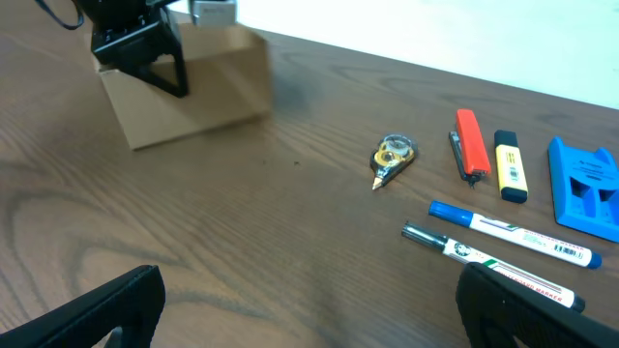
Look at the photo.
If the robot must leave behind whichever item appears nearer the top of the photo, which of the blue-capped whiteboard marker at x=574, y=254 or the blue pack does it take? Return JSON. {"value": "the blue-capped whiteboard marker"}
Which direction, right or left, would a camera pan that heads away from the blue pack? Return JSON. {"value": "left"}
